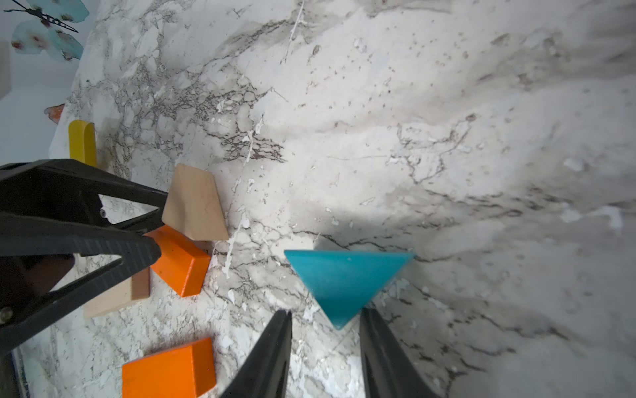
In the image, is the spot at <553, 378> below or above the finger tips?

below

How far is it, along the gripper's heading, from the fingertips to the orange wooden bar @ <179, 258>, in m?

0.059

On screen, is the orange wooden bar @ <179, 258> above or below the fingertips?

above

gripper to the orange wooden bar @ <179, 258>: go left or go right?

left

